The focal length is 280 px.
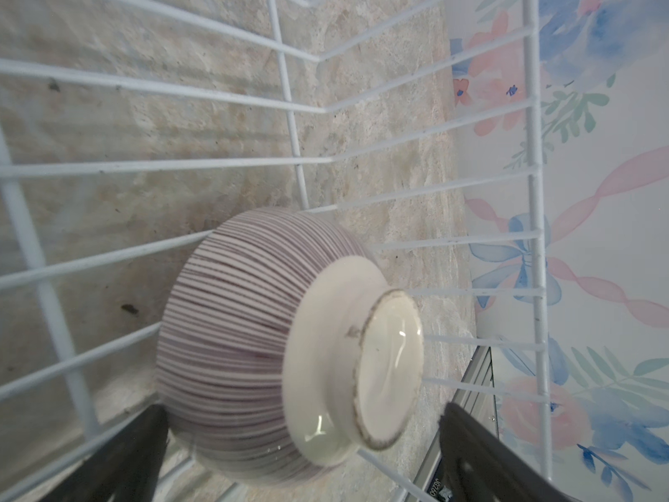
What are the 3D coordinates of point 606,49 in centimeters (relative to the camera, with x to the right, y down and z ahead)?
(32.3, -22.6, 38.2)

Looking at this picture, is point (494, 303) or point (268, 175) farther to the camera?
point (494, 303)

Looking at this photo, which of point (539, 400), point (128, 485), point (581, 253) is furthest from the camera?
point (581, 253)

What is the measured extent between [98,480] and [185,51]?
0.151m

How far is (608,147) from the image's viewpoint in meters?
0.402

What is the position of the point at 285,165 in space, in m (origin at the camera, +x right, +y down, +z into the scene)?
(-0.031, -0.049, 0.171)

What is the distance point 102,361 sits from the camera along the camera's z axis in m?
0.096

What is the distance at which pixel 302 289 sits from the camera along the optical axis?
0.087 meters

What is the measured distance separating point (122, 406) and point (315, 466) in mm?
79

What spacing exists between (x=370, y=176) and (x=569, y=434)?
1.921 ft

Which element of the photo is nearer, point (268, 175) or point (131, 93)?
point (131, 93)

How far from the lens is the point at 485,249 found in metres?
0.519

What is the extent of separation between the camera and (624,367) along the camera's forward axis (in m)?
0.452

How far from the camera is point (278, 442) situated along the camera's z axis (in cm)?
7.9

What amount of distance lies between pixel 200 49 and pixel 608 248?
1.749 ft

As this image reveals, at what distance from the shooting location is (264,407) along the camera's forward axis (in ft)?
0.254

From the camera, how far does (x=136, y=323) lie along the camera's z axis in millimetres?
106
